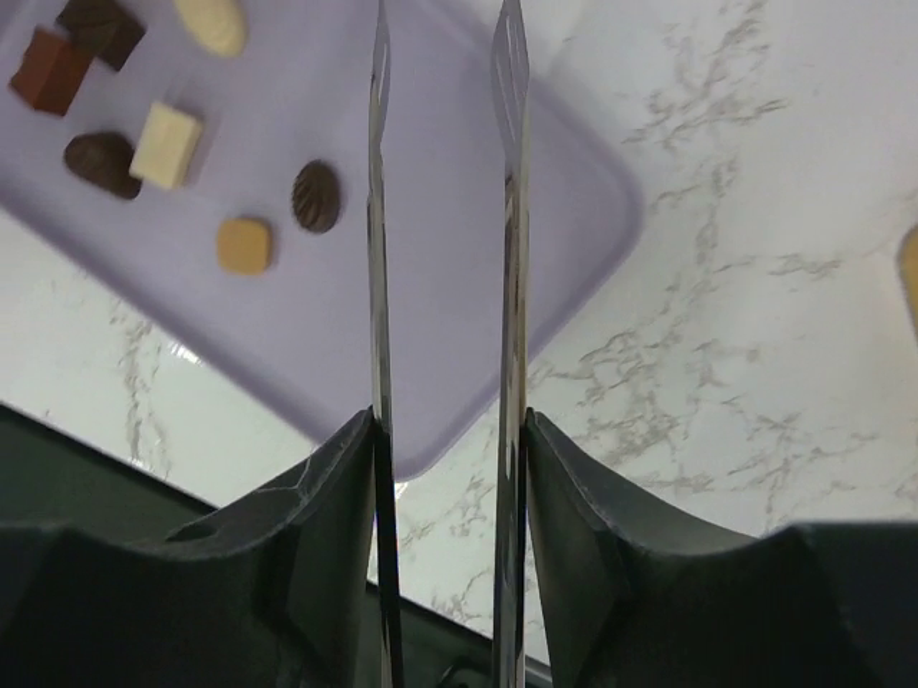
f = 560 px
### left/right distance from the fingertips to the lilac tray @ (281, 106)
Report lengths in m. Just the number. Positive means right.
-0.084

### left/right distance from the fingertips to the dark oval chocolate @ (317, 189)
Report lengths in m. Just the number. Count right as positive.
-0.066

### gripper pushed 0.09 meters where it points... still short of the dark oval chocolate @ (317, 189)? Write 1 for yes and 0 for no.
1

